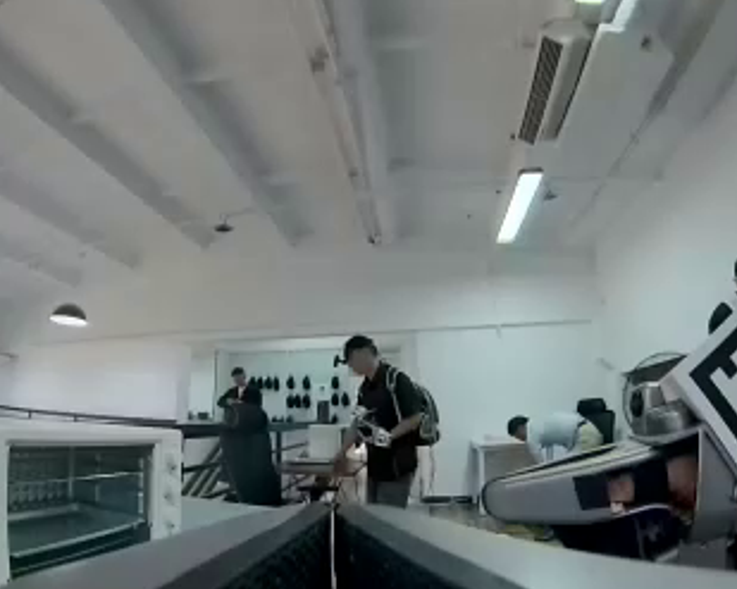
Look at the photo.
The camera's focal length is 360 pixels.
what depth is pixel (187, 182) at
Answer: 386 cm
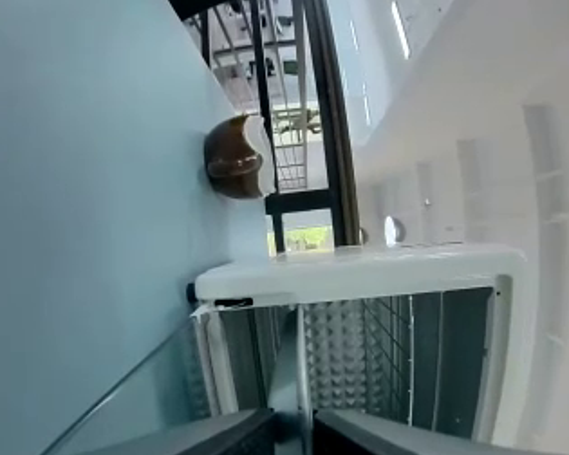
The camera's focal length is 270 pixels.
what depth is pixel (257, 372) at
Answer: 25 cm
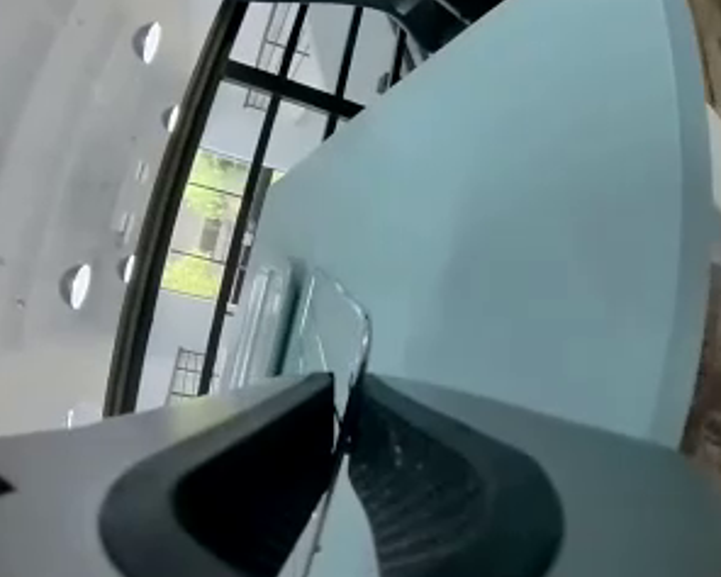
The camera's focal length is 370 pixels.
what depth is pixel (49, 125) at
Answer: 323 cm
